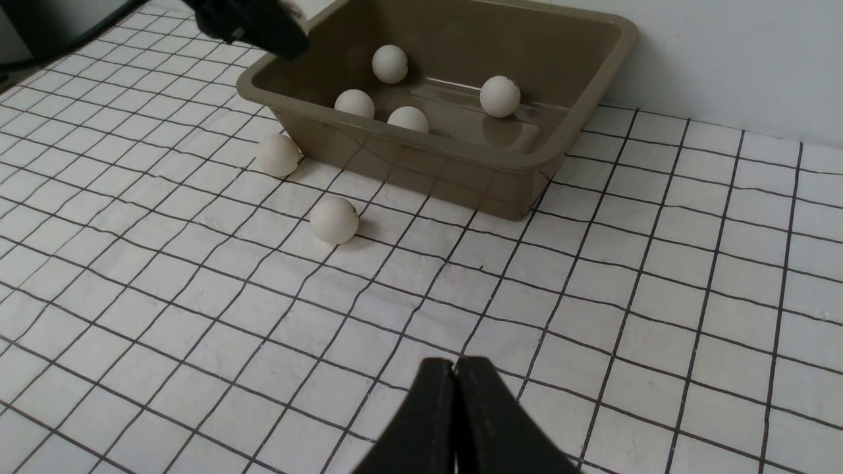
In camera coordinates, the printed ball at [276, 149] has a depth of twenty-three inches.
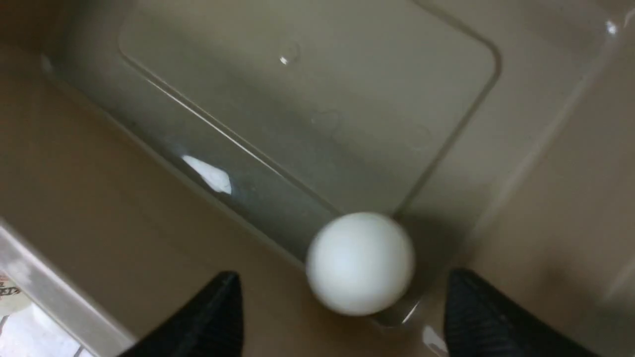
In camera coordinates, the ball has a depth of seven inches.
